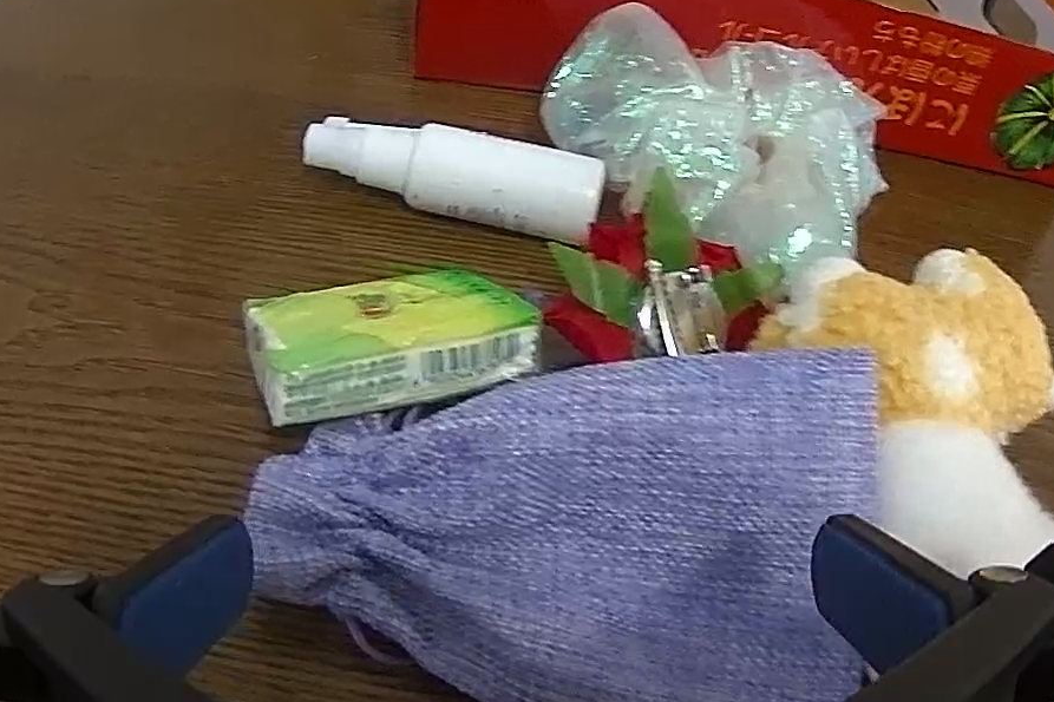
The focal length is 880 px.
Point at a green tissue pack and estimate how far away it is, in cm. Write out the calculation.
Location: (367, 347)
Edge pixels: (253, 365), (539, 318)
Size in pixels = √((539 - 253)² + (365 - 318)²) = 290 px
Actual size ≈ 6.9 cm
Distance = focal length · actual size / size in pixels = 880 · 6.9 / 290 = 20.9 cm
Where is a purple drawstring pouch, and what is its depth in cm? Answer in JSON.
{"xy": [590, 544], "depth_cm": 18.8}
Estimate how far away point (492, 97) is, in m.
0.349
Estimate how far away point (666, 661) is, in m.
0.175
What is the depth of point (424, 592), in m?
0.178
